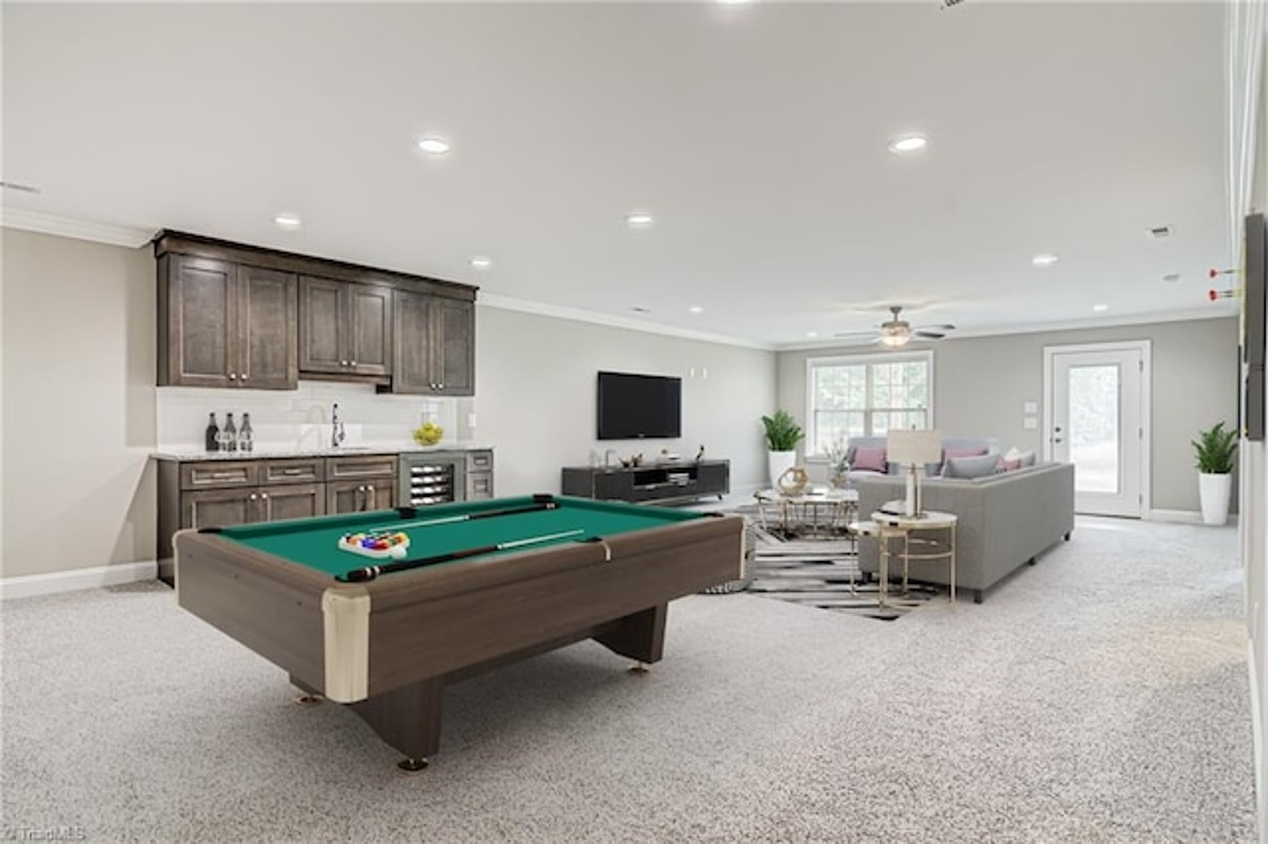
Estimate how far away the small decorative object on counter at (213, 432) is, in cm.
521.5
